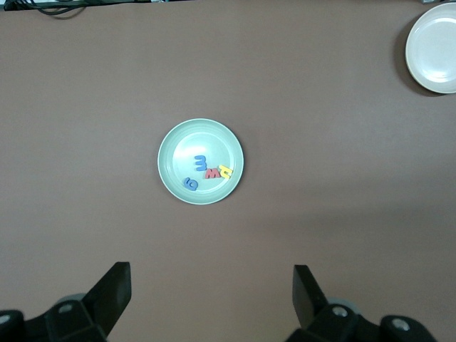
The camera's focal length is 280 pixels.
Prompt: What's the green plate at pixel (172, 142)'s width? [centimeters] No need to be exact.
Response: 20 cm

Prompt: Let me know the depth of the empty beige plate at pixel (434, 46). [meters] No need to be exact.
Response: 0.64 m

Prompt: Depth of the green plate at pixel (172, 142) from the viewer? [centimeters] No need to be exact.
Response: 65 cm

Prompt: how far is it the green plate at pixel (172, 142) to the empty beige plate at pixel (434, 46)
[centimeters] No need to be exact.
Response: 66 cm

